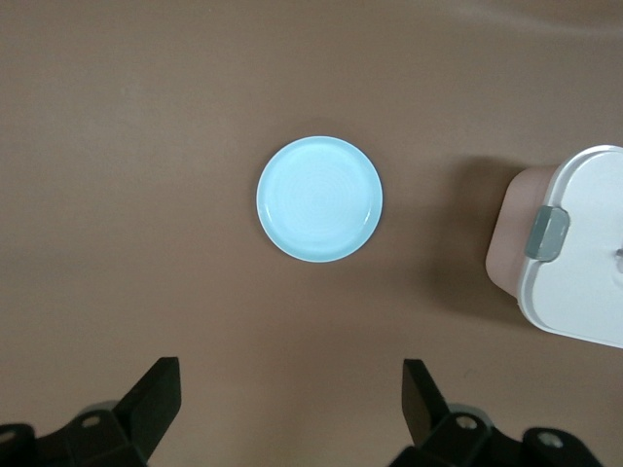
Could you estimate how far the spot at pixel (339,146) is from the camera, in mm? No need to be exact.

554 mm

Camera-to-spot at pixel (78,17) range, in mm? No need to be exact.

509 mm

In the actual world, the spot at pixel (78,17) is how far from the spot at pixel (339,146), in mm? No need to be exact.

397 mm

Is the spot at pixel (177,351) less than 300 mm out from the lens? (yes/no)

No

From where this photo was taken, how far away is the spot at pixel (156,160), in mm? No need to be exact.

548 mm

